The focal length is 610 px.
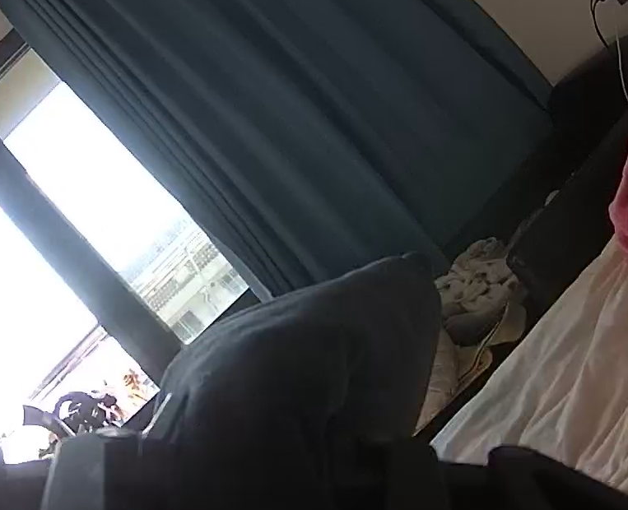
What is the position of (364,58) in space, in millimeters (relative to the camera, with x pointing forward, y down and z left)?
(1891, -624, -168)

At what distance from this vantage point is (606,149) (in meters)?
1.20

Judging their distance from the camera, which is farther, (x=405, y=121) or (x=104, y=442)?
(x=405, y=121)

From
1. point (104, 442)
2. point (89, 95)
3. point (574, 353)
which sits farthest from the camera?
point (89, 95)

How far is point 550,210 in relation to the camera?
1.22m

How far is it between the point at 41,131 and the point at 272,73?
0.88 m

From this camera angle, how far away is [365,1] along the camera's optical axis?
1.90 meters

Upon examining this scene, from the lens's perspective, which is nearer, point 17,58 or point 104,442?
point 104,442

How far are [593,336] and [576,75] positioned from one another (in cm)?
122.2

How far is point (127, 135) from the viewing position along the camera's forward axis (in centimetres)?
180.3

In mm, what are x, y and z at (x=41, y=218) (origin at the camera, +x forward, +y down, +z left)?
(2003, -132, 950)

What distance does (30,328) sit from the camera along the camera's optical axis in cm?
204.6

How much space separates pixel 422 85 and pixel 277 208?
62.0cm

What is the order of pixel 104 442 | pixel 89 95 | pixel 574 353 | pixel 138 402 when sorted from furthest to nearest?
pixel 138 402, pixel 89 95, pixel 574 353, pixel 104 442

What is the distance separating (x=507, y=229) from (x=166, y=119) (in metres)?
1.10

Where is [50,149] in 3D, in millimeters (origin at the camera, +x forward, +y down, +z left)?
(2031, -383, 933)

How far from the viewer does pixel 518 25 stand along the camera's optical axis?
1.83m

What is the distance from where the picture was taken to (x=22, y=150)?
79.73 inches

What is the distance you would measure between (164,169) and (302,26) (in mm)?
635

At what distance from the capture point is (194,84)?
182.4 centimetres

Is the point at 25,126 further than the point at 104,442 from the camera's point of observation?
Yes

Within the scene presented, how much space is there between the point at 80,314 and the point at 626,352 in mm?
1866

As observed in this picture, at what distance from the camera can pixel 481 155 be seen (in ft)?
6.28
